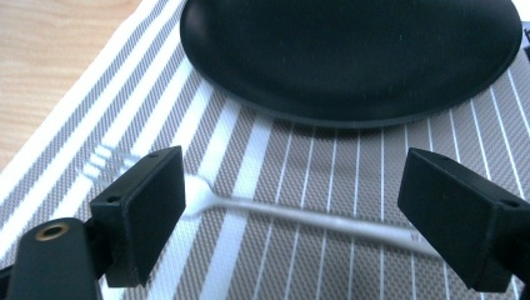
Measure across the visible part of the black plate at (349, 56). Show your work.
True size ≈ 16.8 cm
Opposite edges: (191, 63), (511, 63)
Size in pixels = 511 - 191 = 320 px
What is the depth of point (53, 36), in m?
0.233
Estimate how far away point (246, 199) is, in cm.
13.4
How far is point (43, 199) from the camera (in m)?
0.146
